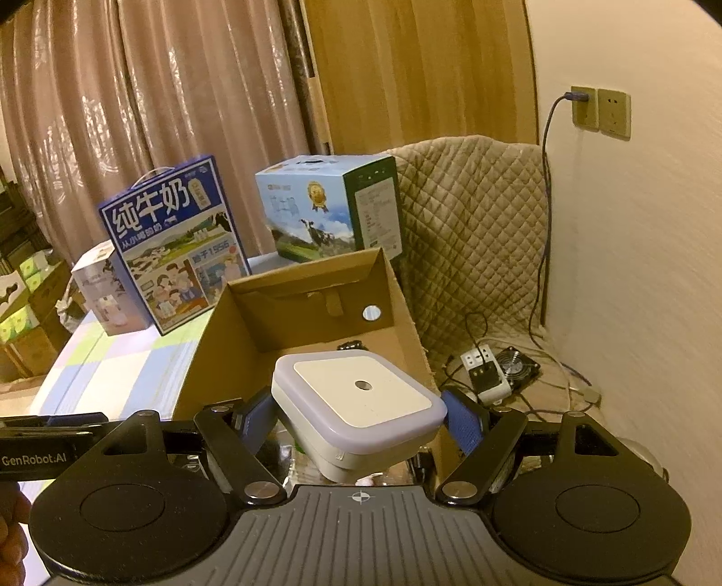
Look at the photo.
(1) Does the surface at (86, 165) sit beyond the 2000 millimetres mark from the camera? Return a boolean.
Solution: False
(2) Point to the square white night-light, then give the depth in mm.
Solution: (359, 406), 110 millimetres
